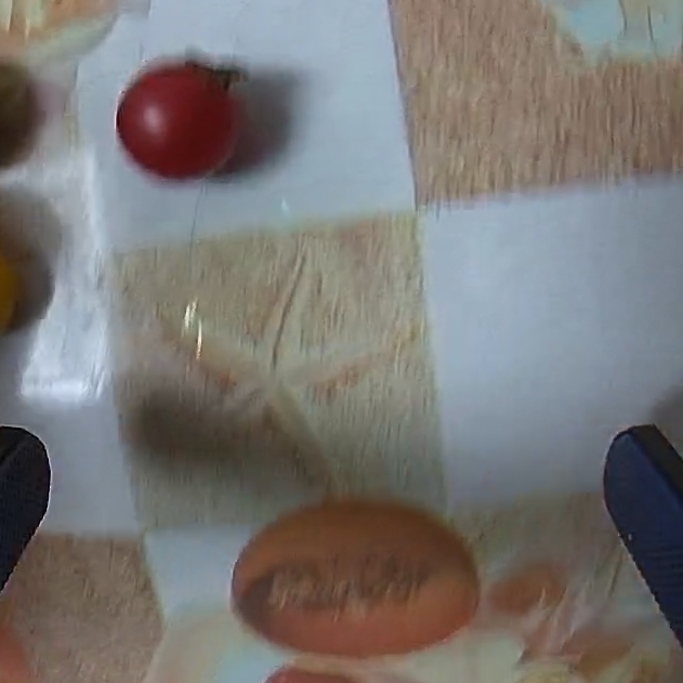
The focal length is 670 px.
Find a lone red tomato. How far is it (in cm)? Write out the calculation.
Pixel: (179, 121)
Edge pixels: (116, 119), (243, 119)
Size in pixels = 243 - 116 = 127 px
Real size ≈ 2.3 cm
Depth = focal length × real size / size in pixels = 670 × 2.3 / 127 = 12.1 cm
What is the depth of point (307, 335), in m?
0.130
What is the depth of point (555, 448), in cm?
12.7
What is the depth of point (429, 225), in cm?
12.8
